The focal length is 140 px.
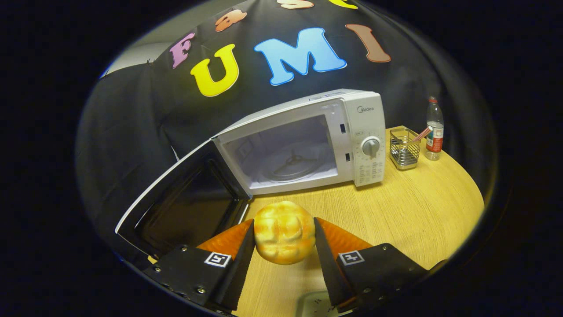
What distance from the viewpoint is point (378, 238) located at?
0.19 meters

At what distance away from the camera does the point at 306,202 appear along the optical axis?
34.4 cm

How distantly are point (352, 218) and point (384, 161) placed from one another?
0.515 ft

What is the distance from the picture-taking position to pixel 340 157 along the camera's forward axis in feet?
1.01

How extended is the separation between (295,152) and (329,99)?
0.952 ft

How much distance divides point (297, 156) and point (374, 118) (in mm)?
304

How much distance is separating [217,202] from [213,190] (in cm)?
3.5

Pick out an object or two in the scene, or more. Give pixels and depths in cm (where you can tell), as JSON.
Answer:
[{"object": "wire mesh holder", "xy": [403, 149]}, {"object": "pale tray", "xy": [314, 304]}, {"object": "round golden bread roll", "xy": [284, 232], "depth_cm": 10.9}, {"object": "round dial", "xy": [371, 147], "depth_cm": 24.2}, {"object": "clear plastic bottle", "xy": [434, 130]}, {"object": "wooden table", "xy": [418, 207]}]

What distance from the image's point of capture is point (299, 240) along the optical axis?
106mm

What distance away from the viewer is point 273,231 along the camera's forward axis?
110 mm

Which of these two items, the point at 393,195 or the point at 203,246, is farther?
the point at 393,195

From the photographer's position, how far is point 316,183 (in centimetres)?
35.2

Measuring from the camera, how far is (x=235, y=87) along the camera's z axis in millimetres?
571

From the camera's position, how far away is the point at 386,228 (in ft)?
0.67

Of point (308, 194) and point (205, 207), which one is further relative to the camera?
point (308, 194)

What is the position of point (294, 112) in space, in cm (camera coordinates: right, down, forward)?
(1.8, -11.5, 26.0)

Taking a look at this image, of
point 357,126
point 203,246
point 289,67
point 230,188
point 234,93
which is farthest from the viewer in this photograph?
point 234,93

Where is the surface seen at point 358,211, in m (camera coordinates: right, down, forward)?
(0.157, 0.117, 0.268)
